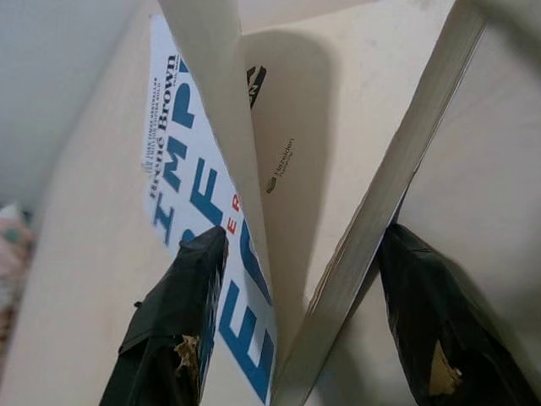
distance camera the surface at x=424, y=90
9.1 centimetres
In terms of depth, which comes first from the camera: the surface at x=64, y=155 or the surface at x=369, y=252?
the surface at x=369, y=252
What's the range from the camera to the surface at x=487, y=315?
8.0 centimetres
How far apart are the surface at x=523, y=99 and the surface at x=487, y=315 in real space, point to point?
5.3 centimetres
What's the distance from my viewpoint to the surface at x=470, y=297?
8.4 centimetres
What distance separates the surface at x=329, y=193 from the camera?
9.8 centimetres
